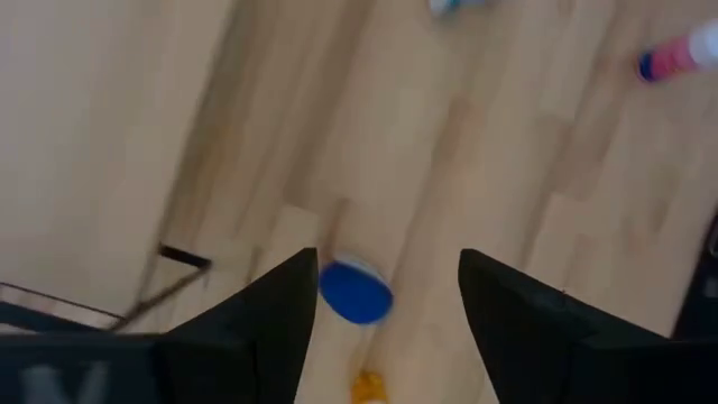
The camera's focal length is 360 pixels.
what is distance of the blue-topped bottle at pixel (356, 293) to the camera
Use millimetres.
294 millimetres
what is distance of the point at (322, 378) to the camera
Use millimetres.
388 millimetres
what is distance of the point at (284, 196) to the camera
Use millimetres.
374 millimetres
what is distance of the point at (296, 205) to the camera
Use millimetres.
376 millimetres
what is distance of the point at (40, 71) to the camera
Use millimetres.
214 millimetres
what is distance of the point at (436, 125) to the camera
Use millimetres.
383 millimetres
